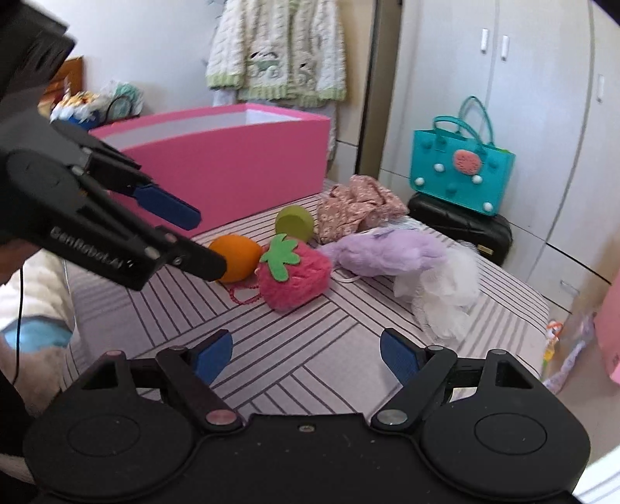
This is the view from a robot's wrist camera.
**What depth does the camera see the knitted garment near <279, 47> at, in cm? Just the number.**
81.9

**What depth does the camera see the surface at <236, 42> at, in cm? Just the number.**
73.9

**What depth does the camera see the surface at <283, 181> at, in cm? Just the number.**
34.4

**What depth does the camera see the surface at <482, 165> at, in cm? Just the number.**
66.1

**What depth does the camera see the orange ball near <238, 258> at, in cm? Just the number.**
22.2

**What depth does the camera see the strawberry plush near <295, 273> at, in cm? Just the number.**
20.7

